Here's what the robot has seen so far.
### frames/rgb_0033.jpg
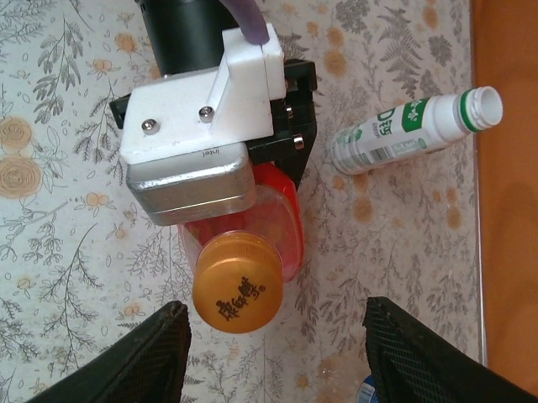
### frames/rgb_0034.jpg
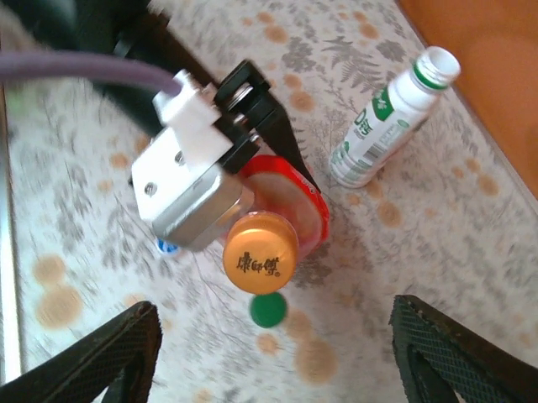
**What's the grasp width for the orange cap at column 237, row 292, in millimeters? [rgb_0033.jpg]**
28 mm

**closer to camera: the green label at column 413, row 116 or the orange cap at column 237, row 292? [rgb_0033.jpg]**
The orange cap

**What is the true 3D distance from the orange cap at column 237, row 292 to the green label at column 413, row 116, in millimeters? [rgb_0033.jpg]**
296 mm

